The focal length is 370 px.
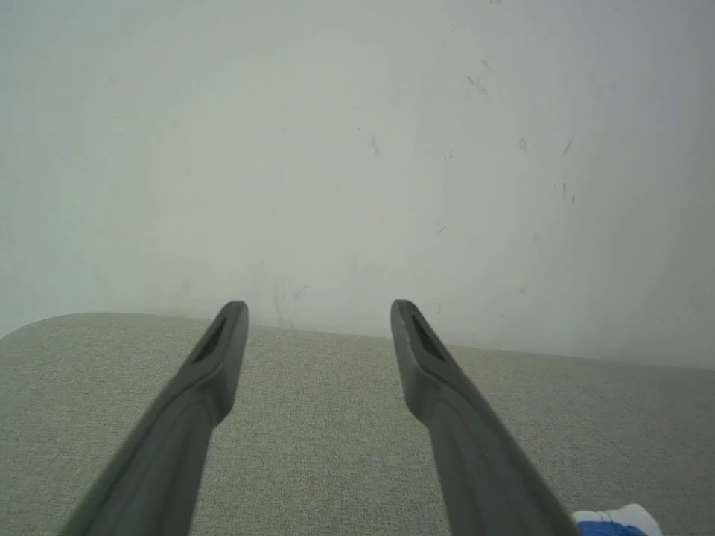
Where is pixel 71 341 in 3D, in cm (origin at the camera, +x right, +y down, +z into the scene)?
(-30.9, 8.0, 37.3)

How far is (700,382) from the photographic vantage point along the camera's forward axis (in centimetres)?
47.0

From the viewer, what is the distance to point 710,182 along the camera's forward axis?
1.791 ft

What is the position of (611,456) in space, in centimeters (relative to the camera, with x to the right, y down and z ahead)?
(21.0, 15.6, 31.2)

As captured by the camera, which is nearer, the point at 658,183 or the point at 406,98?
the point at 406,98

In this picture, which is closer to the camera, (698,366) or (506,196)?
(506,196)

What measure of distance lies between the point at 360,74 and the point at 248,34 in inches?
5.85

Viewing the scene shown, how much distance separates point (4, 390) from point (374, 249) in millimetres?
447

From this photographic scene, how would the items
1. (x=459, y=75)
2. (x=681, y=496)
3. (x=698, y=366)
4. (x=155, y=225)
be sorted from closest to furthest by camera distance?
(x=681, y=496) → (x=459, y=75) → (x=155, y=225) → (x=698, y=366)

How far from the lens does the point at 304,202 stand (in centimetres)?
52.4

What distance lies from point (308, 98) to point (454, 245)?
296 mm

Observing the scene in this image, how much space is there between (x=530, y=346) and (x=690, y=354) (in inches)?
11.97

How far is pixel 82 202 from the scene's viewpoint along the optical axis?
50.3cm

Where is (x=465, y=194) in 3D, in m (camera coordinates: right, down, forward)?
(0.153, -0.105, 0.533)

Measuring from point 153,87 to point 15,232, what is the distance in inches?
12.71

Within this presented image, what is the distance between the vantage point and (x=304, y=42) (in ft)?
1.454

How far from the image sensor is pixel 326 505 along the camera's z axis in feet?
0.767

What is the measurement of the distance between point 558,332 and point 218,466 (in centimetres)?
57.9

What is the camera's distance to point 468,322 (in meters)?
0.618

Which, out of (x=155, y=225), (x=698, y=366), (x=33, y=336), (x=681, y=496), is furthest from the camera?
(x=698, y=366)

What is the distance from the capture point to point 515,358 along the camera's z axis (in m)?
0.458

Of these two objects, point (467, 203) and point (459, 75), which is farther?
point (467, 203)

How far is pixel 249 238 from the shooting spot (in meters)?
0.541
